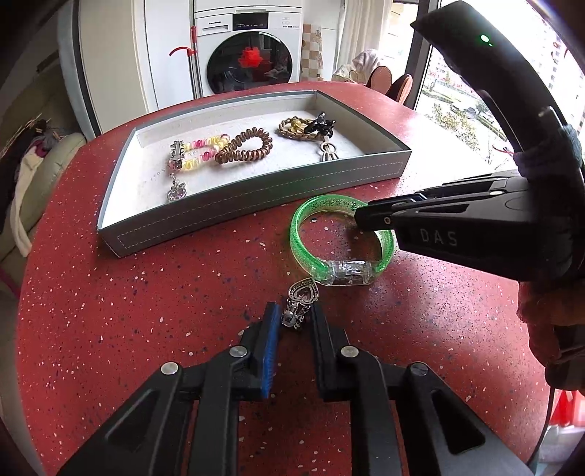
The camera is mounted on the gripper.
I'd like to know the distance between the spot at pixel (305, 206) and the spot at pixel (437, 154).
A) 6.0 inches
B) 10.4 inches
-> B) 10.4 inches
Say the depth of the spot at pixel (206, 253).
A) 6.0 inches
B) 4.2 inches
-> A) 6.0 inches
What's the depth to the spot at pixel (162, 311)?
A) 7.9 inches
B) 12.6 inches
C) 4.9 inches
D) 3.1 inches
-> C) 4.9 inches
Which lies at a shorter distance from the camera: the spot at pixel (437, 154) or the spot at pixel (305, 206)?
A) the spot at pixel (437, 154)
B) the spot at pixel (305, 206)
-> B) the spot at pixel (305, 206)
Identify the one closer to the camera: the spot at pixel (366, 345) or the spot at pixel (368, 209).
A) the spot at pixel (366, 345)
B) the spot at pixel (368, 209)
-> A) the spot at pixel (366, 345)
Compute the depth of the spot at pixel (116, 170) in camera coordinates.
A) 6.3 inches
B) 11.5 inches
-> A) 6.3 inches
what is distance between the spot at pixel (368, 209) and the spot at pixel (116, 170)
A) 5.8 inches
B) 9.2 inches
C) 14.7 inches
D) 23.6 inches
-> B) 9.2 inches
